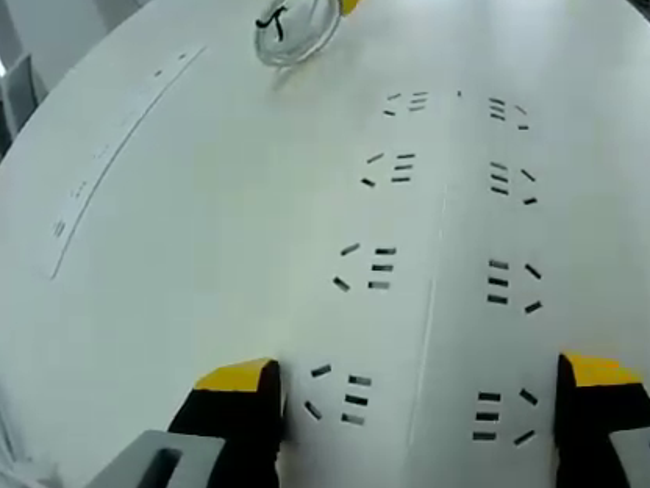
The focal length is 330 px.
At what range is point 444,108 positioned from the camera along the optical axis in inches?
5.50

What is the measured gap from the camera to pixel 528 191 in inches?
4.56

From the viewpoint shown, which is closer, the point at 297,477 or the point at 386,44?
the point at 297,477

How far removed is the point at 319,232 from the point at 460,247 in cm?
7.4

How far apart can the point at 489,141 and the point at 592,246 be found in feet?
0.247

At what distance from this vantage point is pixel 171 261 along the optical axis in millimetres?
177

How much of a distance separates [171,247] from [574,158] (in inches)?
9.56

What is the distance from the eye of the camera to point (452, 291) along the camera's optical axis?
0.102 metres

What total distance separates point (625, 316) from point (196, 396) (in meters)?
0.174

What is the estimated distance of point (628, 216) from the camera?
121 mm

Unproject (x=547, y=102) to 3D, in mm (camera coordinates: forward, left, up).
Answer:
(171, -148, 95)

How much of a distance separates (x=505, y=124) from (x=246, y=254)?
143mm

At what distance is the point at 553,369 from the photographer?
0.085 metres

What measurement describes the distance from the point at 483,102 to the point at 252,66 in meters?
0.214

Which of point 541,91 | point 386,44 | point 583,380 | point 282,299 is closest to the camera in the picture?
point 583,380

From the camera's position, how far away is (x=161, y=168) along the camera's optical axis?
220mm

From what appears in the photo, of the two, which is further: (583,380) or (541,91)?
(541,91)

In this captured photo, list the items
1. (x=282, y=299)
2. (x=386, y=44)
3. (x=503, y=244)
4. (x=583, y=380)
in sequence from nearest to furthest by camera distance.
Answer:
(x=583, y=380)
(x=503, y=244)
(x=282, y=299)
(x=386, y=44)

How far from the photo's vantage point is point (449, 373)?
0.086 meters

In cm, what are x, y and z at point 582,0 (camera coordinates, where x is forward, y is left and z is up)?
(25.3, -33.1, 33.2)

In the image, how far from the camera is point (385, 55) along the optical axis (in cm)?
23.0

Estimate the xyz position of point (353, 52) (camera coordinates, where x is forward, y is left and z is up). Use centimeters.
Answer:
(24.1, -1.7, 15.7)

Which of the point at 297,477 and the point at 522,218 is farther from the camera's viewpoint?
the point at 522,218
